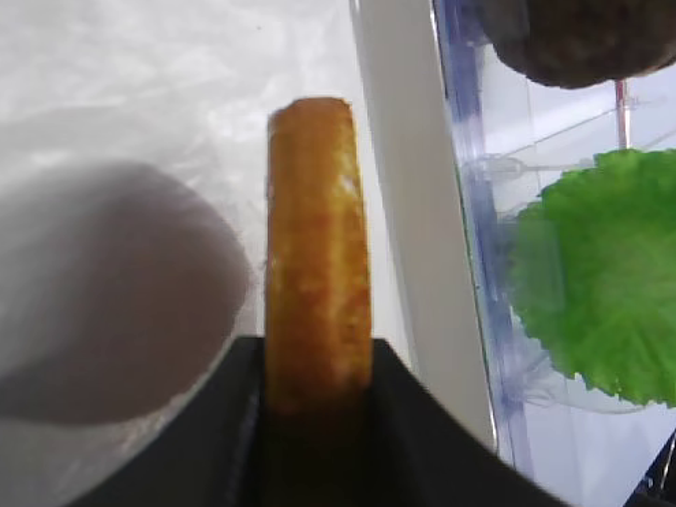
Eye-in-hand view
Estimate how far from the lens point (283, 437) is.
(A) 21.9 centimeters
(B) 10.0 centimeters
B

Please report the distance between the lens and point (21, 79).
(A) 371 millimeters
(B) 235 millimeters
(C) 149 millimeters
C

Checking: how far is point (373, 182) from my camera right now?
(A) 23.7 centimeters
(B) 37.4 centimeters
A

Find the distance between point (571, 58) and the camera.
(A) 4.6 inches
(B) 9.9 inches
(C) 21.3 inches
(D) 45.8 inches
B

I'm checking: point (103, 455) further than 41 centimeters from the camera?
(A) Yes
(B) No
B

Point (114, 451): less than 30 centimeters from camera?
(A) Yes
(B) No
A

